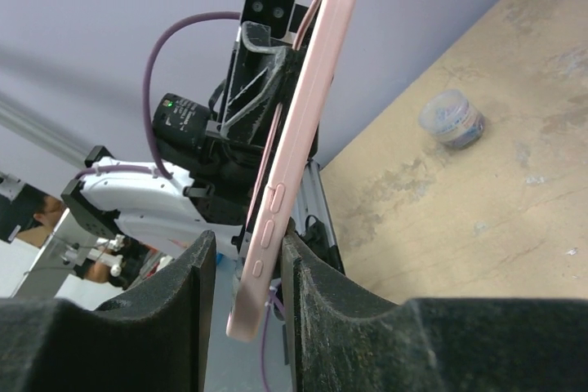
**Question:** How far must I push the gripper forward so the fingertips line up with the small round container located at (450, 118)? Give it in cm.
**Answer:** 26.1

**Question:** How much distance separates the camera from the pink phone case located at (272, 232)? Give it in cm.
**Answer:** 13.2

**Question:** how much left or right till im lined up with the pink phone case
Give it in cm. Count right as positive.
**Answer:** 0.9

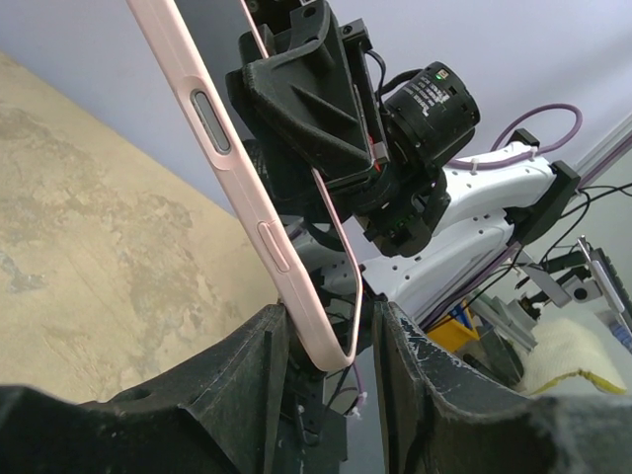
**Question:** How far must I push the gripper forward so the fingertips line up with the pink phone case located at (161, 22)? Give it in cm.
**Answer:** 3.1

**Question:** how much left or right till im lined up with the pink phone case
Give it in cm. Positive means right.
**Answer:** -4.1

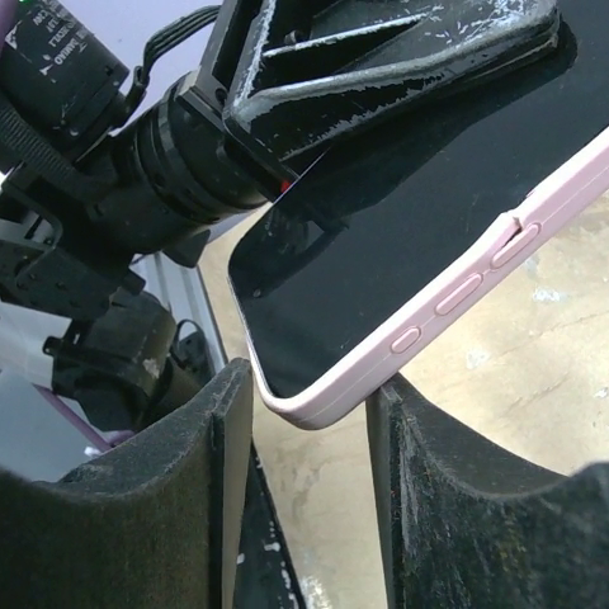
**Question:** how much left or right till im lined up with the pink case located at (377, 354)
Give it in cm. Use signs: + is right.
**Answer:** 1.5

